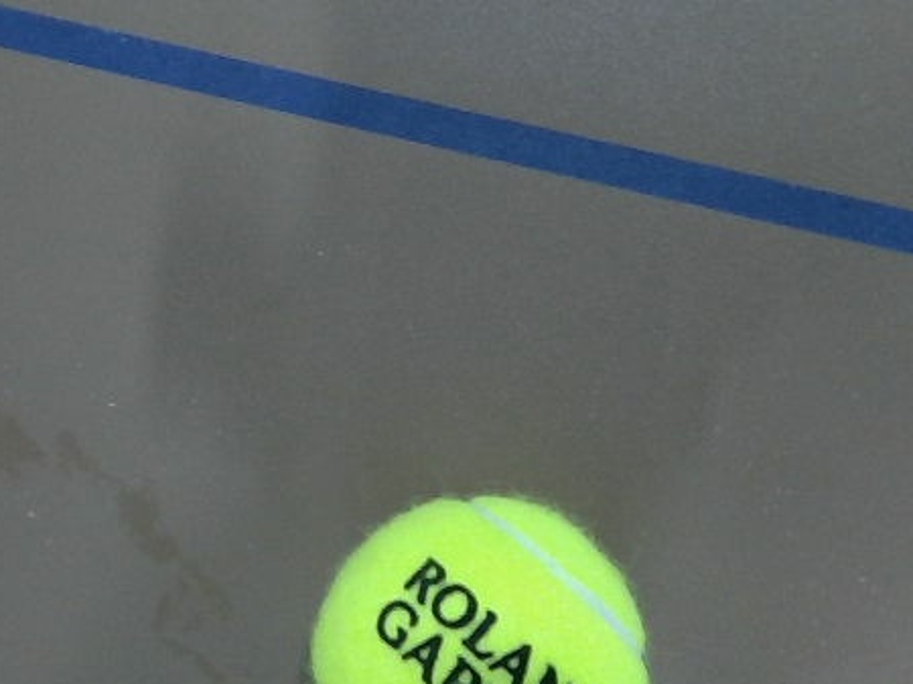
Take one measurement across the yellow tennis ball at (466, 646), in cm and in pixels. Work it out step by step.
Actual size ≈ 6.5 cm
Edges: (313, 646), (644, 646)
Apparent size = 644 − 313 = 331 px
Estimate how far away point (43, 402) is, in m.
0.24
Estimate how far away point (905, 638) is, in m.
0.23
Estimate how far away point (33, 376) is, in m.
0.24
